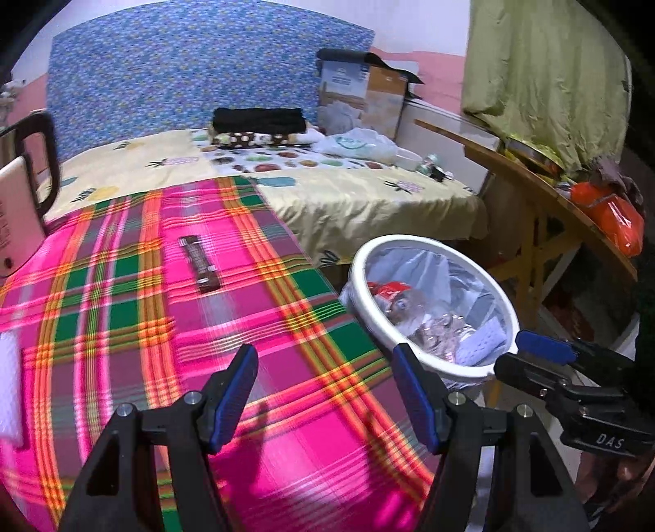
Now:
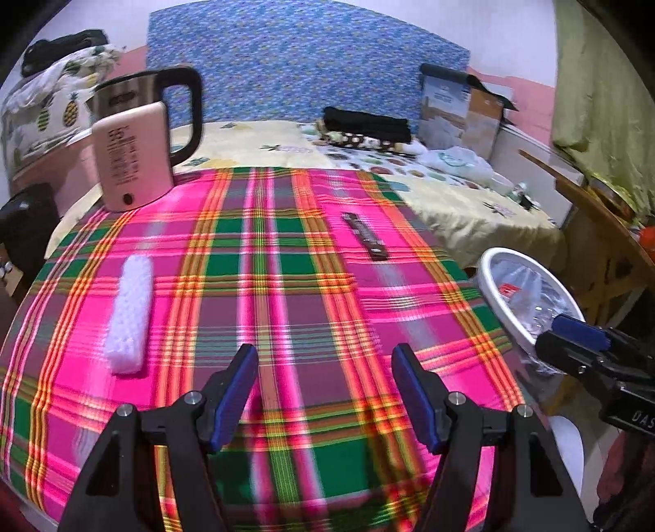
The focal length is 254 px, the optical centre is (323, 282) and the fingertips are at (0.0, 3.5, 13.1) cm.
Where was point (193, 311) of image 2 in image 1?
[47, 382]
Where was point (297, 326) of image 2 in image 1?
[119, 390]
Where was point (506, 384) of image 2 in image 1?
[378, 429]
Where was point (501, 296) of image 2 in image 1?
[379, 302]
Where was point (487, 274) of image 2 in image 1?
[358, 277]
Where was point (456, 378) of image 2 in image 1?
[290, 437]
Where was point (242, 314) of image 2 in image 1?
[77, 382]
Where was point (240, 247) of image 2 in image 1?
[81, 303]
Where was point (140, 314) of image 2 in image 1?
[11, 393]
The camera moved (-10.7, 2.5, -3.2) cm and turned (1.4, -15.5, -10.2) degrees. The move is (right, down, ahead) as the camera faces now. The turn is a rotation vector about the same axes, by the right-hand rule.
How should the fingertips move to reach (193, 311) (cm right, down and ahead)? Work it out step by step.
Match in image 1: (47, 382)
Lens distortion: too large to triangulate
Depth ≈ 19.2 cm
Right of the camera ≈ -10.9 cm
Down from the camera ≈ 2.4 cm
From the fingertips = (right, down, depth) − fingertips = (-10.9, 2.4, 19.2) − (0.0, 3.5, 13.1) = (-10.9, -1.1, 6.1) cm
Between the fingers? no
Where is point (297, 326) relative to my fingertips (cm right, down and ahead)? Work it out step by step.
Match in image 1: (119, 390)
Lens distortion: too large to triangulate
Depth ≈ 19.8 cm
Right of the camera = (x − centre x) × depth / focal length = (297 − 323) × 19.8 / 254 = -2.0 cm
Down from the camera = (y − centre y) × depth / focal length = (326 − 282) × 19.8 / 254 = 3.4 cm
From the fingertips = (right, down, depth) − fingertips = (-2.0, 3.4, 19.8) − (0.0, 3.5, 13.1) = (-2.0, -0.1, 6.7) cm
Between the fingers? no
